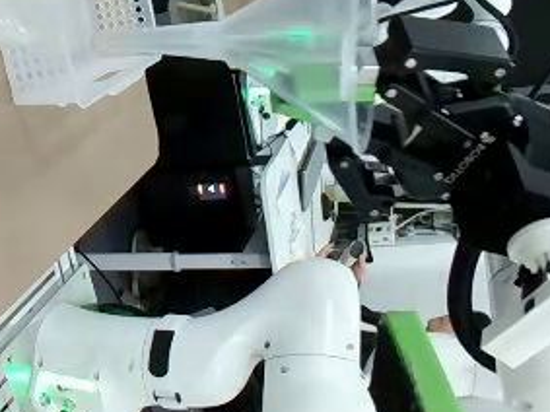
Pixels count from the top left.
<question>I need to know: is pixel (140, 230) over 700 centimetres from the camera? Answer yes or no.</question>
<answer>no</answer>
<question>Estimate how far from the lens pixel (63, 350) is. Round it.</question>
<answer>83 centimetres</answer>
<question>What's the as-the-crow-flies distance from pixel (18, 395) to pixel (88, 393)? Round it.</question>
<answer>9 centimetres</answer>
